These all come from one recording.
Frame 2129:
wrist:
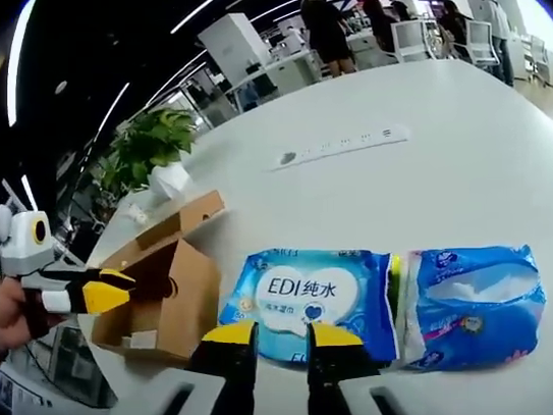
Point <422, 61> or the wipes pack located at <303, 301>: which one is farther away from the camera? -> Point <422, 61>
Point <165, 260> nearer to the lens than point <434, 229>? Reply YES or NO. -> NO
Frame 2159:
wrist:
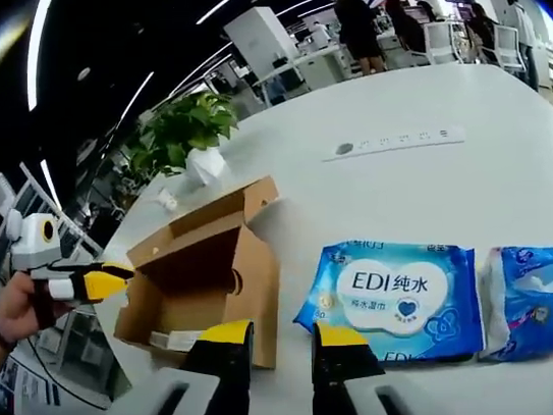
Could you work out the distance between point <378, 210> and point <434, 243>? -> 9.5 cm
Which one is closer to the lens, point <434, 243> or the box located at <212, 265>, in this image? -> Point <434, 243>
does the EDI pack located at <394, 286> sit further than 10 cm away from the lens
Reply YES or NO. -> YES
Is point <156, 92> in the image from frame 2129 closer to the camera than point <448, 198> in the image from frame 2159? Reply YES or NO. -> NO
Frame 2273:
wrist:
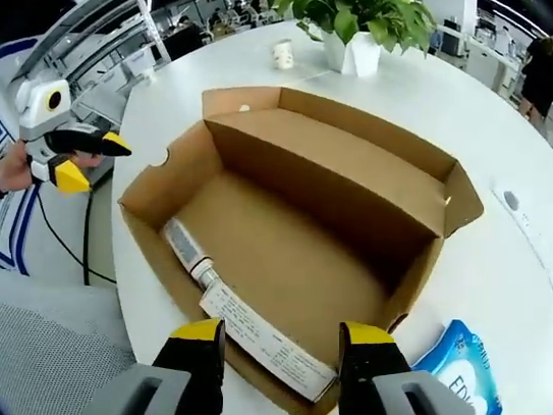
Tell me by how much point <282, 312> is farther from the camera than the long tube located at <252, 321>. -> 5.3 cm
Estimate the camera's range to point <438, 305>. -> 16.5 cm
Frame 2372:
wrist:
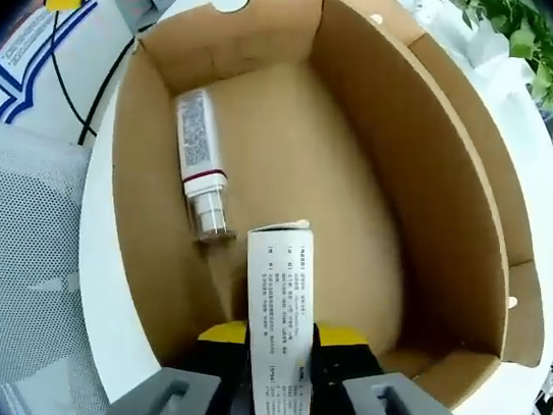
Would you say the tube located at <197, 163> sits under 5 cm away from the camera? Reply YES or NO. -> NO
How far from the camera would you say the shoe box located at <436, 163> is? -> 9.8 cm
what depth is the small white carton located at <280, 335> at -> 8.0 cm
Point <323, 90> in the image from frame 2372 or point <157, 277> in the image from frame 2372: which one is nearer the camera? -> Point <157, 277> in the image from frame 2372
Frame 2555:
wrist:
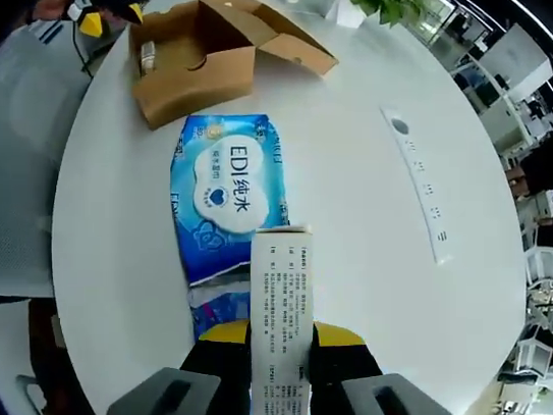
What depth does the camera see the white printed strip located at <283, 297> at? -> 8.5 cm
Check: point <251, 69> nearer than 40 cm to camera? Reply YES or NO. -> YES
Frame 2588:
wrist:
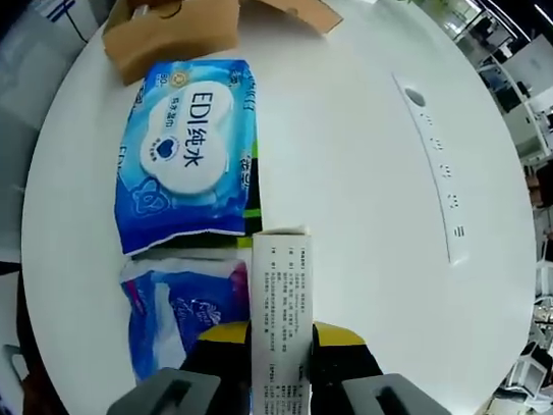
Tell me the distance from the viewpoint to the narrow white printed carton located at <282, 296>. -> 8.5 cm
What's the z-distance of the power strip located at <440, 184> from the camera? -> 22.1 cm
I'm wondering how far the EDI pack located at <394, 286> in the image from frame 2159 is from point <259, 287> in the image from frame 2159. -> 14.6 cm
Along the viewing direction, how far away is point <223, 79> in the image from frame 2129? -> 481.4 cm
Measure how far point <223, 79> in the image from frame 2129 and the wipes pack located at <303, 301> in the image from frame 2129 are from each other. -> 593.7 cm
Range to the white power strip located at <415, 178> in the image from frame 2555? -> 30.2 cm
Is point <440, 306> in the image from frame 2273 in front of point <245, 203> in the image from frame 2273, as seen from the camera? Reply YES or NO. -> YES
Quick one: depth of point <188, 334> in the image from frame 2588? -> 9.5 cm
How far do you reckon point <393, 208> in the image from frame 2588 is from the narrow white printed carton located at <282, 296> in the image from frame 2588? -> 16.8 cm
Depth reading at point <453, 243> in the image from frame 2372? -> 9.6 cm
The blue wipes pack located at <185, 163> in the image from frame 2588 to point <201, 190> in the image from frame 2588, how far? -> 2.5 cm
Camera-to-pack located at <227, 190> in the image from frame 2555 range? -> 20.8 cm
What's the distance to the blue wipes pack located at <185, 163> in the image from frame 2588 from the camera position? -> 14.5 cm
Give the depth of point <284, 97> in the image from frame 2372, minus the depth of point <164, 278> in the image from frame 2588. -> 7.0 cm
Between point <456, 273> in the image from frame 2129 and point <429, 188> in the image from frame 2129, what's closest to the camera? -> Point <456, 273> in the image from frame 2129
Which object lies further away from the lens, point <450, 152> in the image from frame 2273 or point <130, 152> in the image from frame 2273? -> Point <450, 152> in the image from frame 2273
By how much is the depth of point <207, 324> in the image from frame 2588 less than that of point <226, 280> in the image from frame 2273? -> 12.1 cm
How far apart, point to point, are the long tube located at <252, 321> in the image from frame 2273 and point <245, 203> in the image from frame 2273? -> 16.2 cm
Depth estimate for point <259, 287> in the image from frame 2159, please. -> 23.2 cm
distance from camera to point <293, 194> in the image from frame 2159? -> 40.8 cm
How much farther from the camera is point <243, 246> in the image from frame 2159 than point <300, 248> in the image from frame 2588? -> 14.3 cm
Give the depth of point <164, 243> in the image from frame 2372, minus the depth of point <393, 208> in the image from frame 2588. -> -10.5 cm
